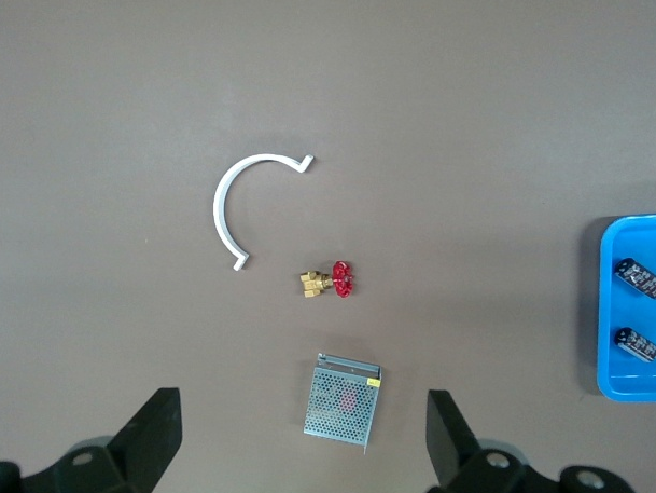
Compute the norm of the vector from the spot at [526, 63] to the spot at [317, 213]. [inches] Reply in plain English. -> A string stretched from the spot at [526, 63] to the spot at [317, 213] would measure 13.8 inches.
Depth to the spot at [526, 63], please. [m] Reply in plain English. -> The spot at [526, 63] lies at roughly 0.564 metres from the camera.
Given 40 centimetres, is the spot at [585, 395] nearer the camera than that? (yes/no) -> no
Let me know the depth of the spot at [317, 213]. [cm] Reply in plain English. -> The camera sees the spot at [317, 213] at a depth of 61.9 centimetres.
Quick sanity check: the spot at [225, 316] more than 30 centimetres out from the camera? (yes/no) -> yes
